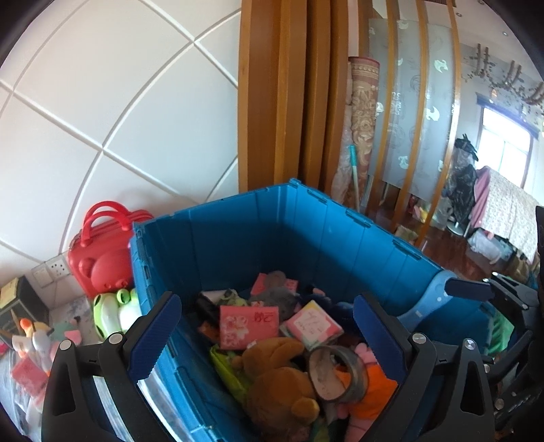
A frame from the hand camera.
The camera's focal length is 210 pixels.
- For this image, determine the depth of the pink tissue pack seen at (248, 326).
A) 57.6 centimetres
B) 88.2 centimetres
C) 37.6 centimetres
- C) 37.6 centimetres
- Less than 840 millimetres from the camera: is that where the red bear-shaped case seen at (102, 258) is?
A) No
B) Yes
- B) Yes
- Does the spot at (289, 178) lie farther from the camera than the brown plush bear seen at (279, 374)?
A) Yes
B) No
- A) Yes
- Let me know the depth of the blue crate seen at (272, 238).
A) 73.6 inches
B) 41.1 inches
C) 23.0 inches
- C) 23.0 inches
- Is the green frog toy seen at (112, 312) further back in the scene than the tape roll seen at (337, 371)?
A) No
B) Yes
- B) Yes
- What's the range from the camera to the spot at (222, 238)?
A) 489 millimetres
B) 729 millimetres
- A) 489 millimetres
